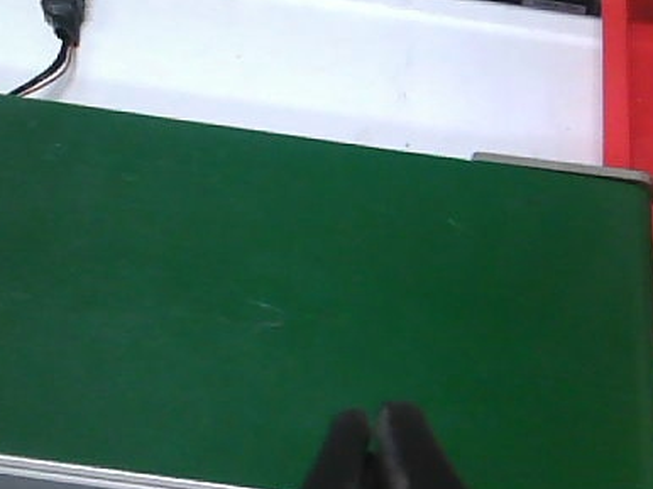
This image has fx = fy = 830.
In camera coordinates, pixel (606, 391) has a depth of 293mm.
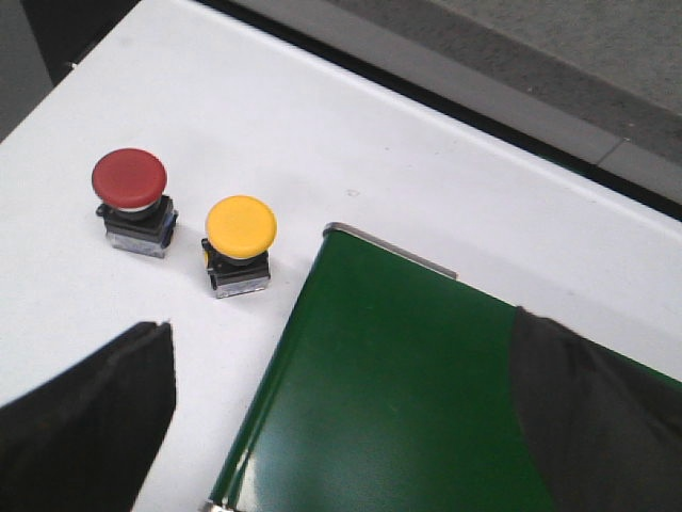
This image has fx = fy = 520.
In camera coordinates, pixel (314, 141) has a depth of 411mm.
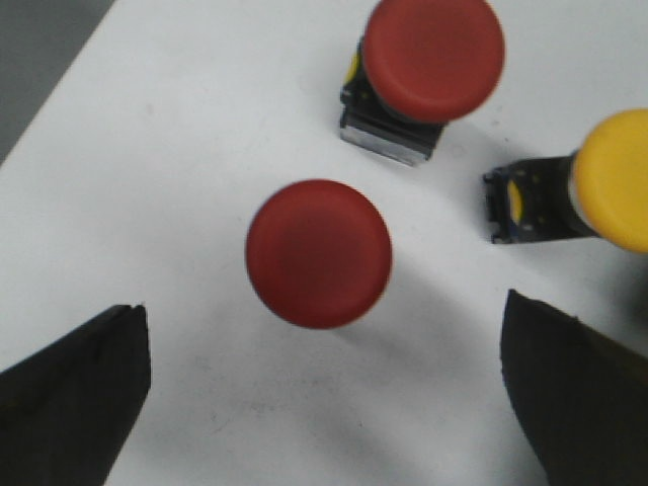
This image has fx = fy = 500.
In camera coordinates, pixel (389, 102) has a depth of 135mm.
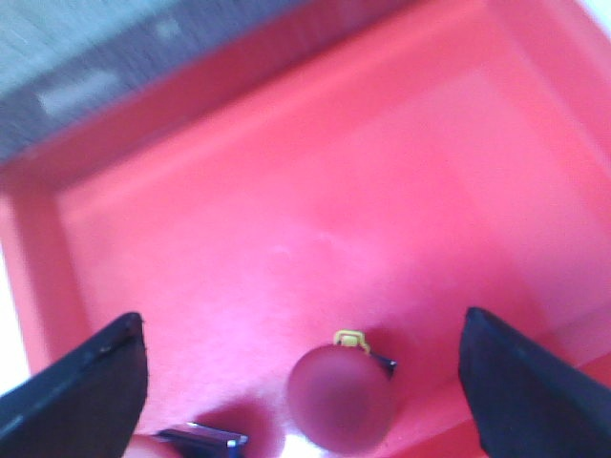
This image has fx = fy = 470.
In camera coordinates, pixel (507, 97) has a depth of 262mm.
